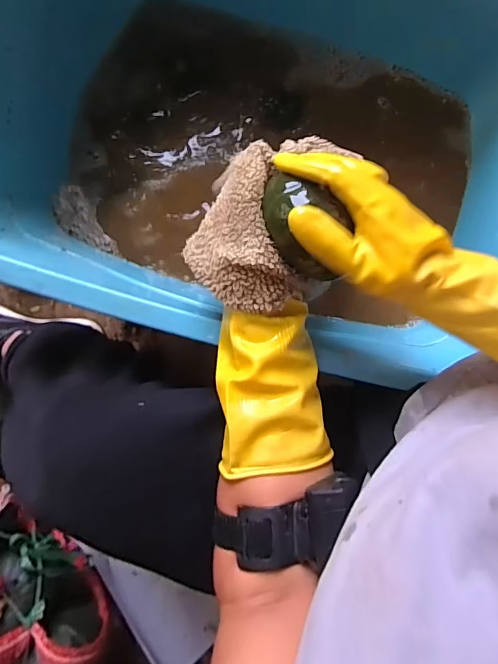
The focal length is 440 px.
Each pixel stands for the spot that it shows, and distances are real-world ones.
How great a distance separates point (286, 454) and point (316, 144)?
255 millimetres

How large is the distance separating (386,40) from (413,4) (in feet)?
0.227

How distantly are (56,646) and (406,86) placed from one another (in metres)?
0.811

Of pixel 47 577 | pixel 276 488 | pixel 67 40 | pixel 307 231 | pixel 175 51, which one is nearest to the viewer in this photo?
pixel 307 231

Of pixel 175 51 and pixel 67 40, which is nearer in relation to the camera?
pixel 67 40

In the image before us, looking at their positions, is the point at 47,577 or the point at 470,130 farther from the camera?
the point at 47,577

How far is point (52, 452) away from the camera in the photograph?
14.71 inches

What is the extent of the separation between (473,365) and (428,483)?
0.188 metres

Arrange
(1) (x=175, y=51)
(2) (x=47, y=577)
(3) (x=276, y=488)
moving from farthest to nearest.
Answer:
(2) (x=47, y=577)
(1) (x=175, y=51)
(3) (x=276, y=488)

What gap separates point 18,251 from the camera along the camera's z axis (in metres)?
0.462

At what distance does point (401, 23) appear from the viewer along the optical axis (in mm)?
547

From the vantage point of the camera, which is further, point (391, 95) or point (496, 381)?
point (391, 95)

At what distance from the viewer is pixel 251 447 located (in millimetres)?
359

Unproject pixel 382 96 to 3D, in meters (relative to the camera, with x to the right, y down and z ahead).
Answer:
(0.190, -0.338, 0.547)

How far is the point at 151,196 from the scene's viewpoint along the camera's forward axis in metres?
0.580

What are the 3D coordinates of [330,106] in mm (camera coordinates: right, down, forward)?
(116, -325, 564)

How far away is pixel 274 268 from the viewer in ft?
1.104

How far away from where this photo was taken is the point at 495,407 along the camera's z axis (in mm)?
335

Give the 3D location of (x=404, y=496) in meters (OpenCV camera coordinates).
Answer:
(0.085, 0.081, 0.246)

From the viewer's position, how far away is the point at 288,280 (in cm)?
35.2

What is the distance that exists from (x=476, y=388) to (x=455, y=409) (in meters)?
0.032

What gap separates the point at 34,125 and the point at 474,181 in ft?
1.805

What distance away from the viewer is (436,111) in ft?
1.773
